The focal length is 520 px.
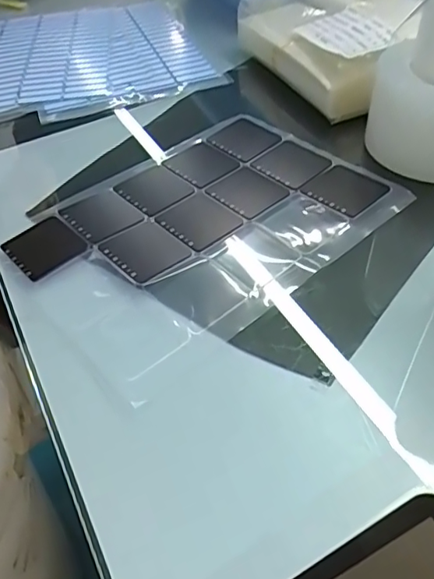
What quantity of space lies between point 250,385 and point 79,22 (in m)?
0.552

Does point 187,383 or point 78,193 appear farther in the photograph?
point 78,193

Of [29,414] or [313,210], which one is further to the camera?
[29,414]

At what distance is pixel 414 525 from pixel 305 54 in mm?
492

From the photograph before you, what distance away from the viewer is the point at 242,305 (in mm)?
347

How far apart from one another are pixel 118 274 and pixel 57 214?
84 millimetres

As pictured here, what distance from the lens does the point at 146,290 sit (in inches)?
14.23

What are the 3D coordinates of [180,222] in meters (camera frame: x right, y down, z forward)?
(-0.029, -0.052, 0.409)

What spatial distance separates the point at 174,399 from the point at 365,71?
0.339m

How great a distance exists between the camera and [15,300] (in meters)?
0.371

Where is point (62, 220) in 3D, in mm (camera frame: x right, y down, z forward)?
(-121, -54, 409)

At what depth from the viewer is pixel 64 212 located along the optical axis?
421mm

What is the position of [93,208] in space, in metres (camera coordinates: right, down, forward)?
(-0.100, -0.066, 0.427)

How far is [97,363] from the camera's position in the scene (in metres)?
0.326

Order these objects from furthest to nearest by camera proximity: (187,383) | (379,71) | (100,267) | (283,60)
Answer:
(283,60), (379,71), (100,267), (187,383)

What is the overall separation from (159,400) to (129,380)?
0.070ft

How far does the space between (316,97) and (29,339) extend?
334mm

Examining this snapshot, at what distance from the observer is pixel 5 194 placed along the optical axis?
34.85 inches

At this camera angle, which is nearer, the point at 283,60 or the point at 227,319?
the point at 227,319

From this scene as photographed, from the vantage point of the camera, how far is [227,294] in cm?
35.1

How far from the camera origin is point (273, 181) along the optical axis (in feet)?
1.427

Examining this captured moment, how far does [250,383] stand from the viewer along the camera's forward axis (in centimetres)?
31.7

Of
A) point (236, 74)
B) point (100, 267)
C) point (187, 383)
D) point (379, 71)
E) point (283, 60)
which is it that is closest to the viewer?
point (187, 383)
